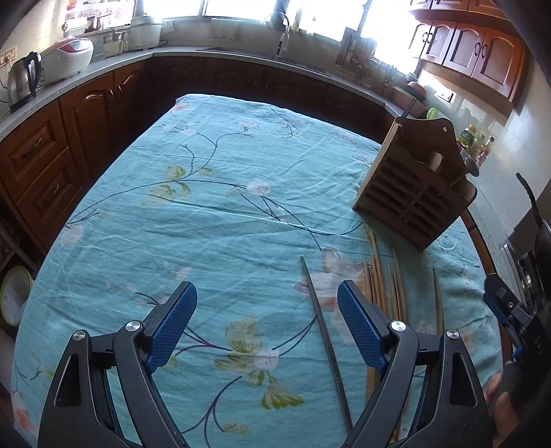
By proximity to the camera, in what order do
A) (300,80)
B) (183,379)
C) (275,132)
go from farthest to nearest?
(300,80) > (275,132) > (183,379)

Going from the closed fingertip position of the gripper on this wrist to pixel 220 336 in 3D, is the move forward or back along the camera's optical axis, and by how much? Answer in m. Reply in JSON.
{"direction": "forward", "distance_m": 0.019}

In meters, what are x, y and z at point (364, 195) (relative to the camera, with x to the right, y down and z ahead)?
(0.136, -0.043, 0.269)

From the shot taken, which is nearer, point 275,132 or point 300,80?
point 275,132

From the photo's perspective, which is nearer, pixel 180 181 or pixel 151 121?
pixel 180 181

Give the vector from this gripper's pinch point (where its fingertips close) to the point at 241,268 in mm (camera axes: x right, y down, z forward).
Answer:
(-21, 4, 62)

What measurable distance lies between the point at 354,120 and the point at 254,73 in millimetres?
634

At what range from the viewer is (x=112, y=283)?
0.149 metres

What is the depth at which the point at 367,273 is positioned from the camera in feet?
0.717

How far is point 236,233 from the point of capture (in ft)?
0.711

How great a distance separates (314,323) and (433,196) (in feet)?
0.715

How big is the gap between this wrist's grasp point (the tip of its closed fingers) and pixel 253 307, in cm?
5.5

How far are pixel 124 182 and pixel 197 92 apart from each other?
1.124 m

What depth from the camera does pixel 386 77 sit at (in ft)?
3.538

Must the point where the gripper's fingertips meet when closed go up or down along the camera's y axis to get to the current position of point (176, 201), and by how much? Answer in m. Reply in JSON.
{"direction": "up", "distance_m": 0.063}

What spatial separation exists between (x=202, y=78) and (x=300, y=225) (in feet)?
3.886

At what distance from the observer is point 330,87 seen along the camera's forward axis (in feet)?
3.115

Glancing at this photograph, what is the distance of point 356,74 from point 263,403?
1711 mm

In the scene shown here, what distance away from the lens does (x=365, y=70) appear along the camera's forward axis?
1.071 metres

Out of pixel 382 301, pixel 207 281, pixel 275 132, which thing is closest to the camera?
pixel 207 281

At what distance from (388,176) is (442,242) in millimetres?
213

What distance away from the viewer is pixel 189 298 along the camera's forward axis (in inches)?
4.08

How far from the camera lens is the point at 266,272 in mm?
196

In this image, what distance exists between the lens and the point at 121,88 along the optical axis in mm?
729

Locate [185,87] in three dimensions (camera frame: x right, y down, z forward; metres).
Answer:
(-0.479, -0.833, 1.009)

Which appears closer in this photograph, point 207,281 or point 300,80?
point 207,281

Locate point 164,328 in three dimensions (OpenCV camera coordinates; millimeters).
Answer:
(-42, 42, 73)
